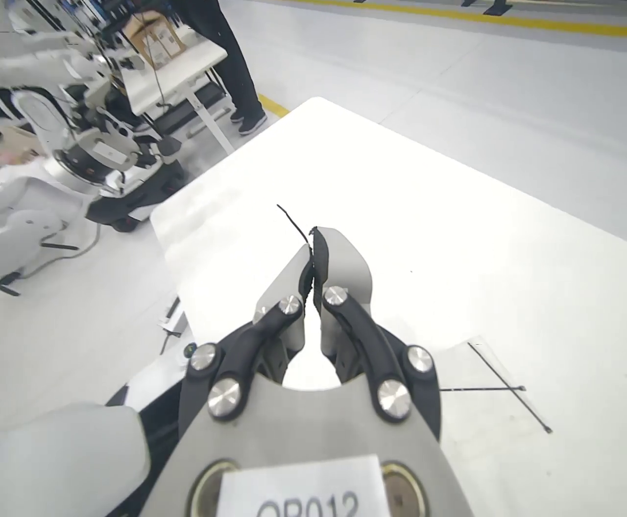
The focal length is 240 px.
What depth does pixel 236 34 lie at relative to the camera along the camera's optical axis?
107.02 inches

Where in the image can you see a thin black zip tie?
(293, 223)

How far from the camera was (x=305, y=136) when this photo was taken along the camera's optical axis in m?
0.565

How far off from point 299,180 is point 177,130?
240.5 centimetres

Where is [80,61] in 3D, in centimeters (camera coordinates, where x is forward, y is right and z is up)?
(94.5, -104.4, 81.5)

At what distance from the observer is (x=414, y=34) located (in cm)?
171.5

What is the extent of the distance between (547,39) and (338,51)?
1433 mm

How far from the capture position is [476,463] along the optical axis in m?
0.242

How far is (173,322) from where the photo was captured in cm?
110.4

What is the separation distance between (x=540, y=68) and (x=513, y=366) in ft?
6.100

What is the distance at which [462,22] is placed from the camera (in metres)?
1.611

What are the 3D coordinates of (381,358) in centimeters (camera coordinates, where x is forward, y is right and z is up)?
(6.6, 2.0, -3.4)

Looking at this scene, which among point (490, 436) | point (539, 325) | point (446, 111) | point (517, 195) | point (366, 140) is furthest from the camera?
point (446, 111)

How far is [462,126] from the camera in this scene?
4.099 ft

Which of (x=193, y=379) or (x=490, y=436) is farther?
(x=490, y=436)

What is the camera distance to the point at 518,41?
1389 millimetres

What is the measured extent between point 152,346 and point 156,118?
7.223ft
